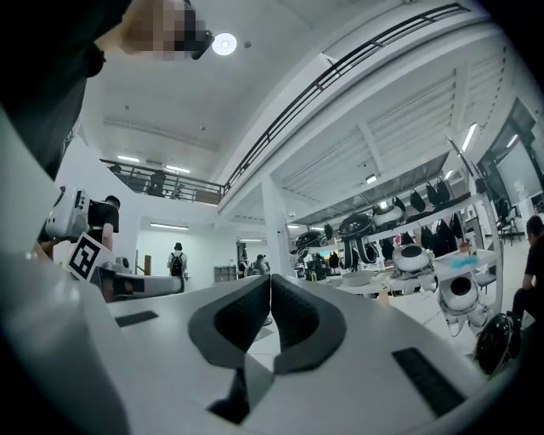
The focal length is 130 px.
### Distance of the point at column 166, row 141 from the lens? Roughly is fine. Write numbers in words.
Three hundred ninety-four centimetres.

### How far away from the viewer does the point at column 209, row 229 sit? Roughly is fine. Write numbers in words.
Four hundred sixty centimetres.

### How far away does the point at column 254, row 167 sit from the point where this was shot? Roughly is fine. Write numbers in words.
Two hundred eighteen centimetres.

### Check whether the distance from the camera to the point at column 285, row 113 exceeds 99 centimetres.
Yes.

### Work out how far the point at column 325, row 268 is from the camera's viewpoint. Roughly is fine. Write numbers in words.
One hundred sixty-five centimetres.

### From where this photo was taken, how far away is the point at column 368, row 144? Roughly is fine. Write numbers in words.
One hundred forty-nine centimetres.

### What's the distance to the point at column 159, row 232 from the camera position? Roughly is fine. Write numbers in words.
Three hundred forty-two centimetres.

